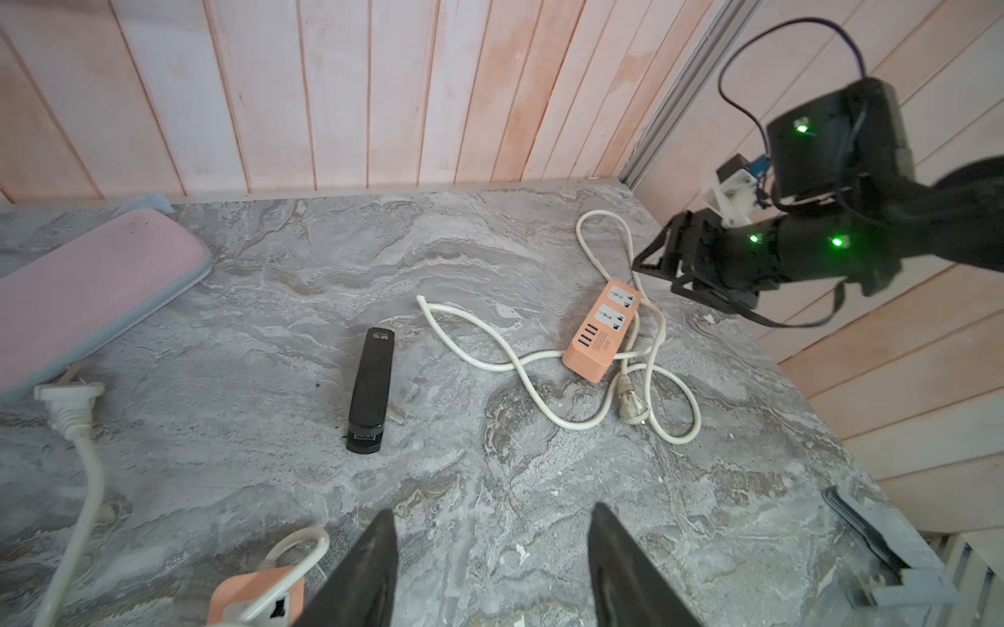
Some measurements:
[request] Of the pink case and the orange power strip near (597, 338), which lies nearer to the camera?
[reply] The pink case
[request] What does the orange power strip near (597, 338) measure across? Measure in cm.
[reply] 4.8 centimetres
